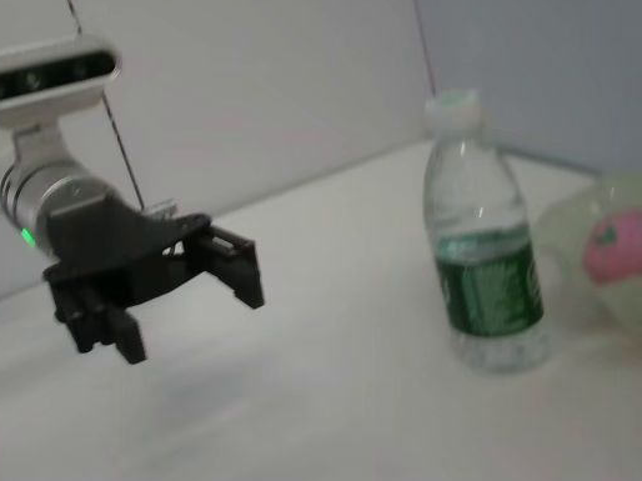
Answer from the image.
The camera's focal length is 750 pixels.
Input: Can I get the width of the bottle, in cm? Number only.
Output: 5.9
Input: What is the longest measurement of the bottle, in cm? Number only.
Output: 17.8
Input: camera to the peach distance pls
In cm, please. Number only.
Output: 49.0
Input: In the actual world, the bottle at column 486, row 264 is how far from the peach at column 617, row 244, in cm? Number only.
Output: 10.3
